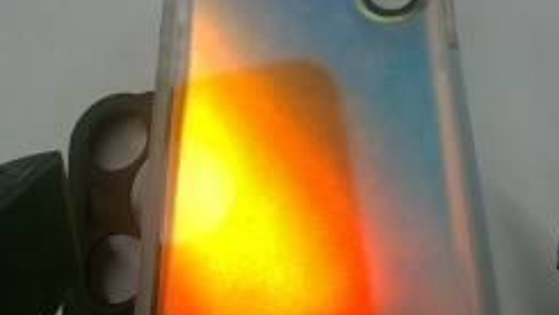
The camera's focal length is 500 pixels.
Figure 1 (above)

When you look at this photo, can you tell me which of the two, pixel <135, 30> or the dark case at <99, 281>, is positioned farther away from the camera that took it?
That's pixel <135, 30>.
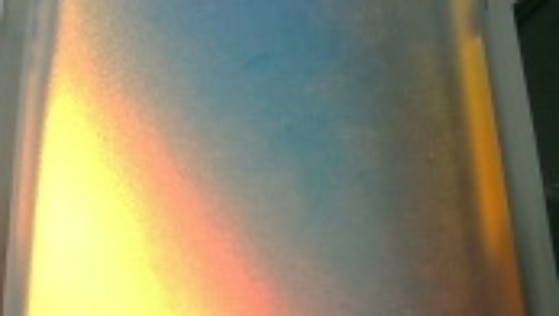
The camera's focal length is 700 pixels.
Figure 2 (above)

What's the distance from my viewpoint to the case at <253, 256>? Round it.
Roughly 9 centimetres from the viewpoint.
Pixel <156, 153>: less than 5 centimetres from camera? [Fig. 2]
no
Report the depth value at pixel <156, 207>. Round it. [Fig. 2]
Looks like 9 centimetres.
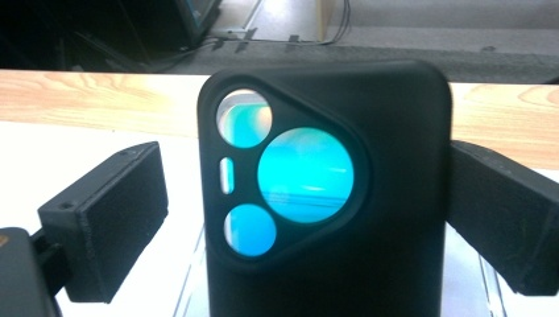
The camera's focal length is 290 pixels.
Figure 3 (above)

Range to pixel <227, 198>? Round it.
9 centimetres or so.
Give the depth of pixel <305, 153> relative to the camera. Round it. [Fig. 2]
9 centimetres from the camera.
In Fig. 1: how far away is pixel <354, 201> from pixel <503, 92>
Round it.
I get 5 centimetres.
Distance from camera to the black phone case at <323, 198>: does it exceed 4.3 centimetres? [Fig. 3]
yes
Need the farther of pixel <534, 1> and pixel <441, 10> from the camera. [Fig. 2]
Pixel <534, 1>, I'd say.
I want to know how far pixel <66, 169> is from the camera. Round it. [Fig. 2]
Approximately 9 centimetres.
